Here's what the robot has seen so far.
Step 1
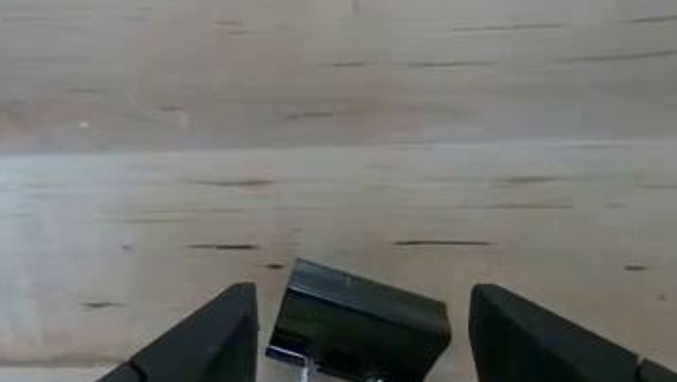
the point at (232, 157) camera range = 5.0 inches.
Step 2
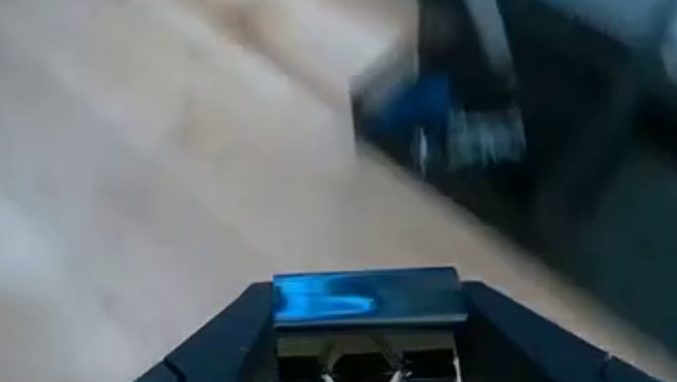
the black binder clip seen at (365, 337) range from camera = 3.7 inches.
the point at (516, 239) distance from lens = 11.5 inches.
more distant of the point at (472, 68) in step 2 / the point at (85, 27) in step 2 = The point at (85, 27) in step 2.
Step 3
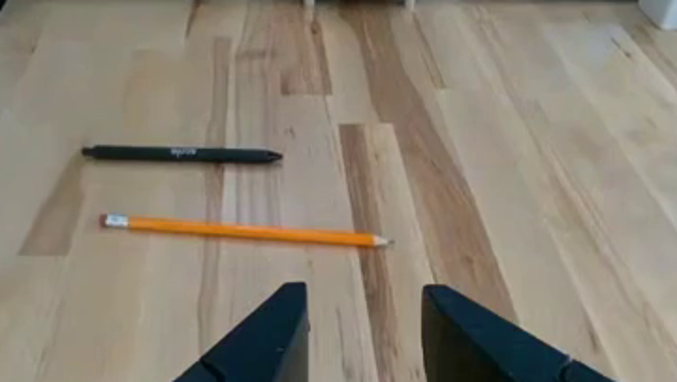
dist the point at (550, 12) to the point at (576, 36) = 2.0 inches.
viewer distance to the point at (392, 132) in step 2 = 12.6 inches.
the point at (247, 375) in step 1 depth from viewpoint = 3.7 inches.
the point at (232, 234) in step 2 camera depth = 12.1 inches.
